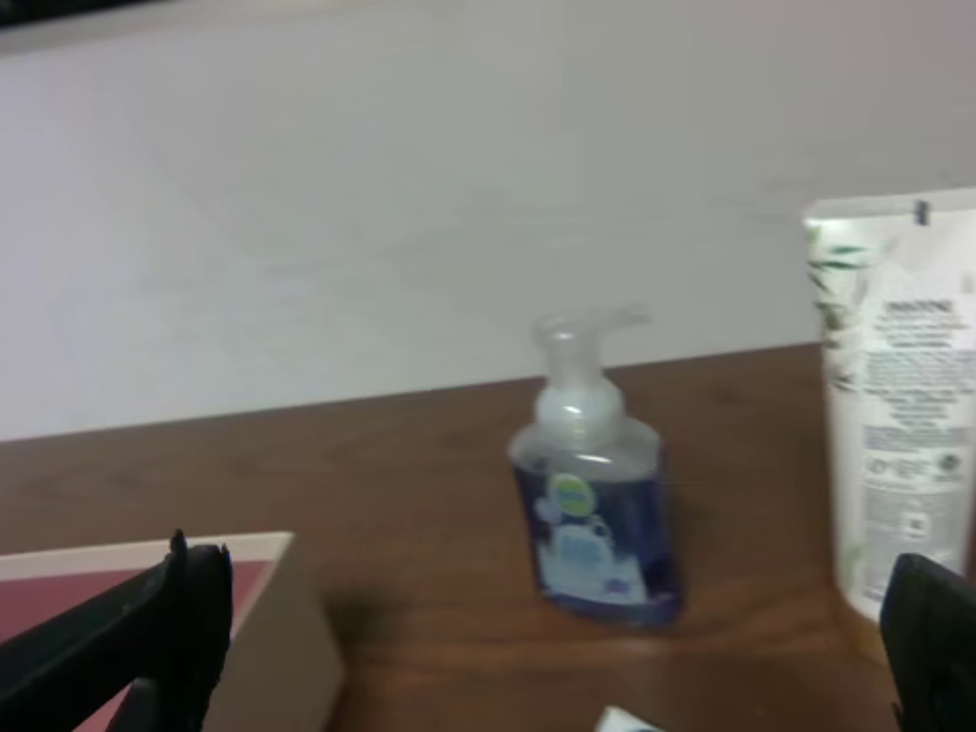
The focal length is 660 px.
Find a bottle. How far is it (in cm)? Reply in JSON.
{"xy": [586, 454], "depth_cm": 30.5}
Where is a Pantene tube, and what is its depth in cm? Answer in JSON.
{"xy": [916, 255], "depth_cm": 23.4}
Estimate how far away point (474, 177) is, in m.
0.566
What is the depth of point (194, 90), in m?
0.546
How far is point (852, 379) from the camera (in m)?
0.257
